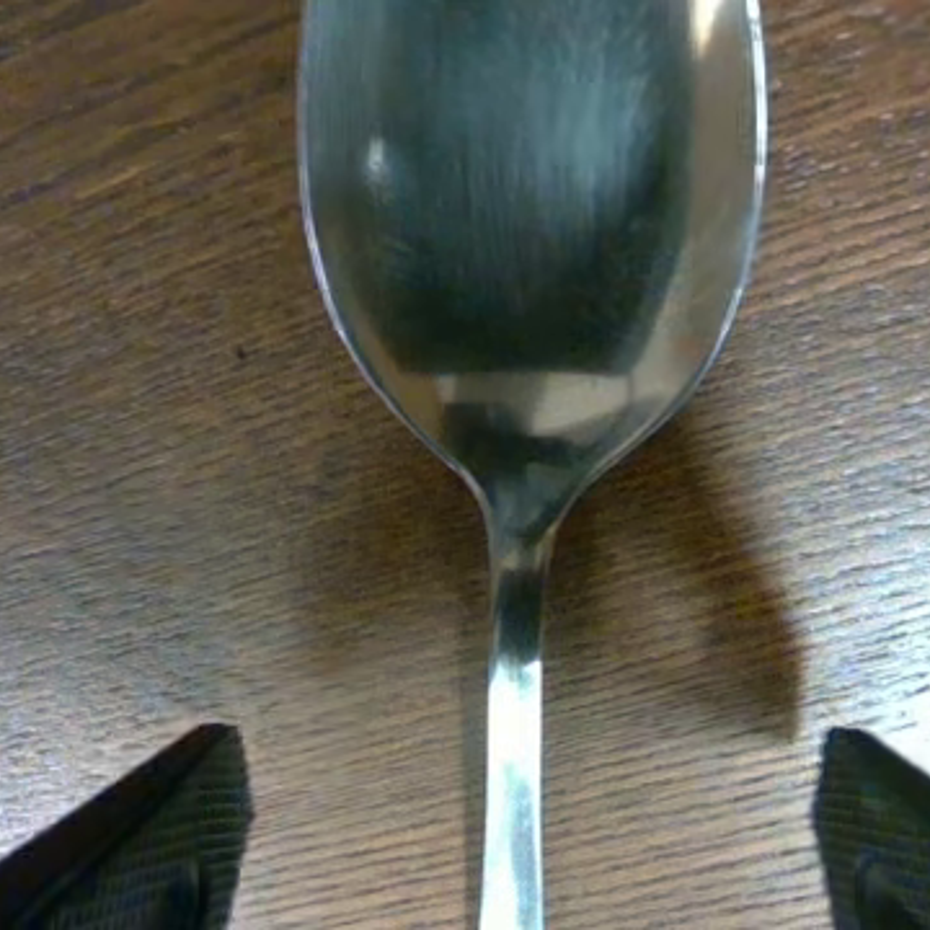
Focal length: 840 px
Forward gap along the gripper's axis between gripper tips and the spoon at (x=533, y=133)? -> ~0.8 centimetres
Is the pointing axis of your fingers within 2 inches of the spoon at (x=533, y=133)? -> nope
